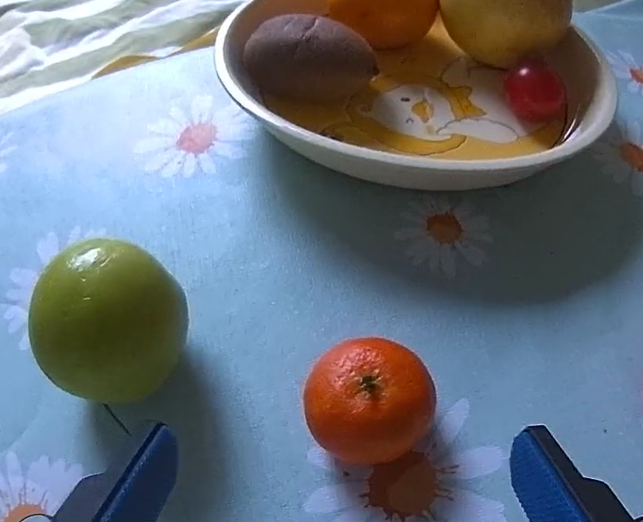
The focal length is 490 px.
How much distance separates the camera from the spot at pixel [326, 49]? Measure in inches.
Roughly 8.0 in.
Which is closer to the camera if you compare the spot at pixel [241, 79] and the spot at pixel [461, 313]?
The spot at pixel [461, 313].
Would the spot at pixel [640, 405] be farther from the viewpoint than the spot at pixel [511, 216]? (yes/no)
No.
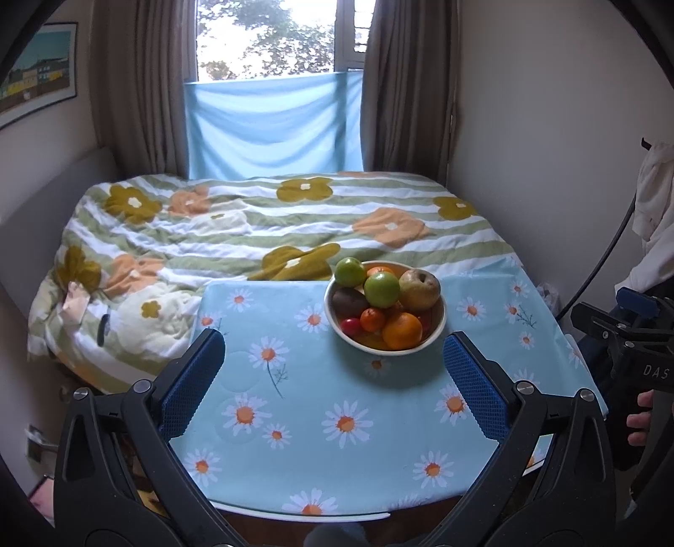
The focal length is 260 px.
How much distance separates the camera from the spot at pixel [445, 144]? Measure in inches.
Roughly 53.8 in.
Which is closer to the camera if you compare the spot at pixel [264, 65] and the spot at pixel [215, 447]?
The spot at pixel [215, 447].
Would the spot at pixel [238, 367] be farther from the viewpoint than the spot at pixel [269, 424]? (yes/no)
Yes.
